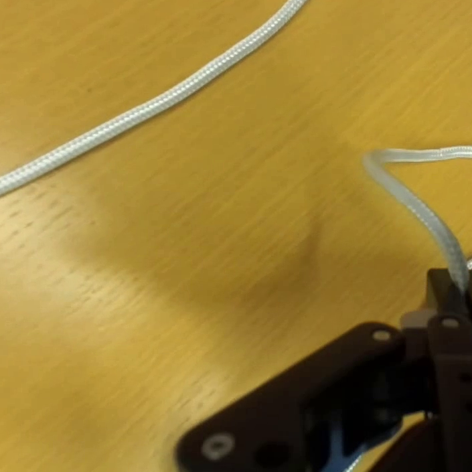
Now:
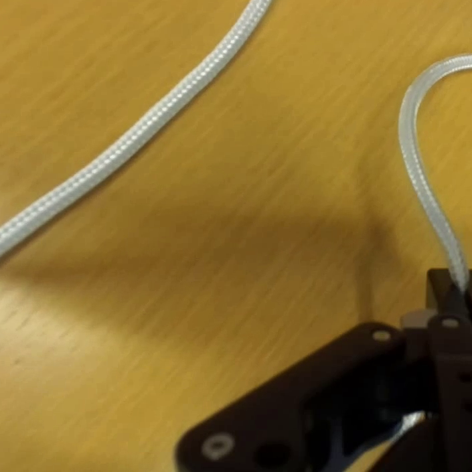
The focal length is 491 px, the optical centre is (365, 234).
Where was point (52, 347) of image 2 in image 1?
[119, 217]
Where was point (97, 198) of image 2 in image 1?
[164, 120]
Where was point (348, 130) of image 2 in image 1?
[354, 101]
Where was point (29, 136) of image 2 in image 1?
[124, 69]
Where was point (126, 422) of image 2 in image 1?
[161, 281]
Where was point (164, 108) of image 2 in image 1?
[219, 63]
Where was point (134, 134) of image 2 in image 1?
[196, 79]
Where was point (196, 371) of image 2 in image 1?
[214, 257]
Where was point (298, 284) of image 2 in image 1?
[299, 210]
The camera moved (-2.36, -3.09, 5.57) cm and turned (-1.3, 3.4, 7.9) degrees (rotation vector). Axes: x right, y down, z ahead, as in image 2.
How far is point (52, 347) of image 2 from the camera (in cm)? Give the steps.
Match in image 1: (119, 217)
Lens distortion: small
Without the rotation = (119, 217) rotated by (1.3, -3.4, -7.9) degrees = (81, 242)
Shift in y = 242 − 347 = -105 px
Pixels from centre = 242 − 234 = 8 px
Depth = (focal length × move down − pixels from centre × move ahead) / shift = (491 × (-3.09) − 8 × 5.57) / (-105) = (-1517.19 − 44.56) / (-105) = -1561.75 / (-105) = 14.9 cm
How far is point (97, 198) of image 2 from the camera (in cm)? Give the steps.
Match in image 1: (164, 120)
Lens distortion: small
Without the rotation = (164, 120) rotated by (1.3, -3.4, -7.9) degrees = (113, 137)
Shift in y = 137 − 198 = -61 px
Pixels from centre = 137 − 234 = -97 px
Depth = (focal length × move down − pixels from centre × move ahead) / shift = (491 × (-3.09) − (-97) × 5.57) / (-61) = (-1517.19 − (-540.29)) / (-61) = -976.9 / (-61) = 16.0 cm
